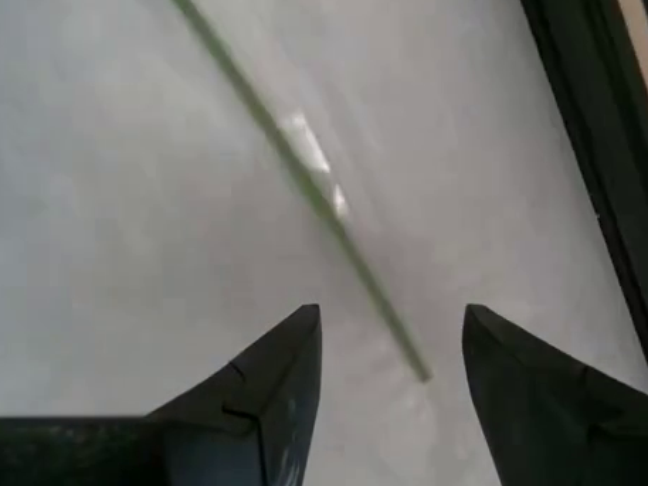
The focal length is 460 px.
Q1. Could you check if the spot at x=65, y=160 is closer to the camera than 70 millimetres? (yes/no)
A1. no

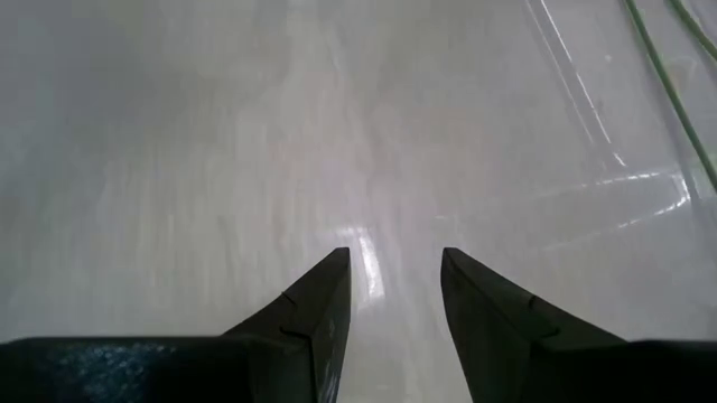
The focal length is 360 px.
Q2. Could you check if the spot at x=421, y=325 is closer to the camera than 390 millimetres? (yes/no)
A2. yes

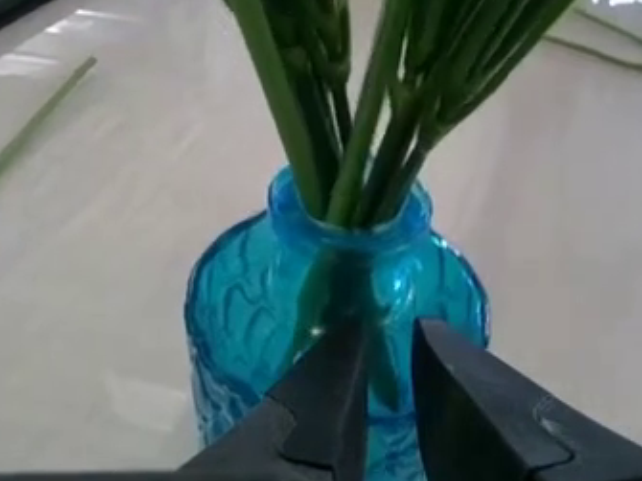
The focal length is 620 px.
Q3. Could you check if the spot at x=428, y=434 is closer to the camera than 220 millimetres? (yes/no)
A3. yes

